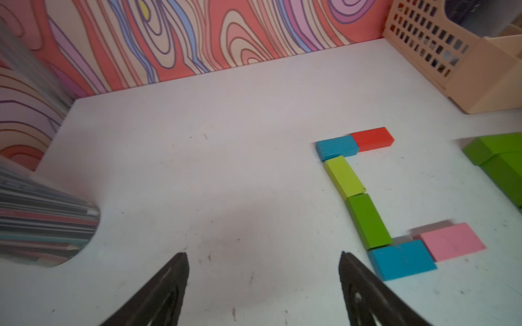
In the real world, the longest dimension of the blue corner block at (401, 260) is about 61 millimetres.
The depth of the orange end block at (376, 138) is 294 millimetres.
